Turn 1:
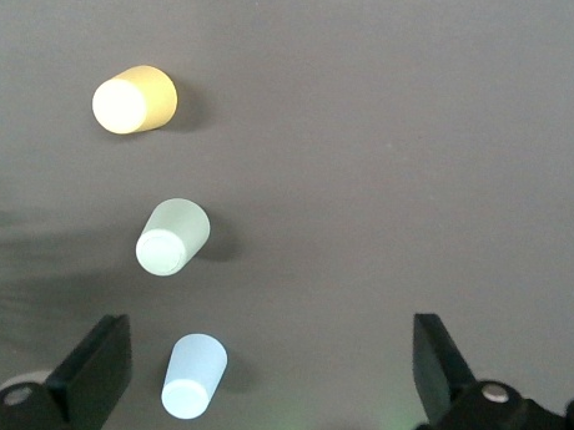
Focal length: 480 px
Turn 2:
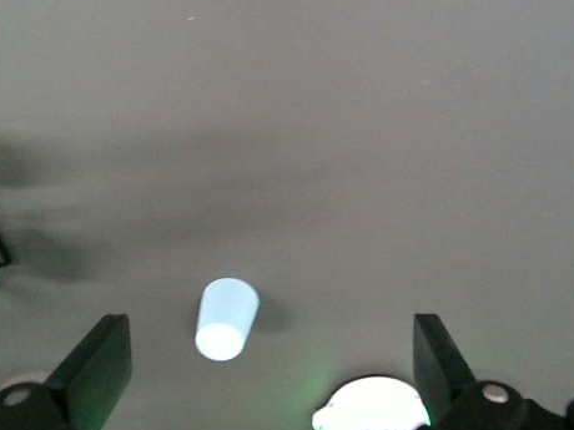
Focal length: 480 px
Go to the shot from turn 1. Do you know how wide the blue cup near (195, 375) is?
0.068 metres
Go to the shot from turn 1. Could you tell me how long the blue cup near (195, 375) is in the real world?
0.107 metres
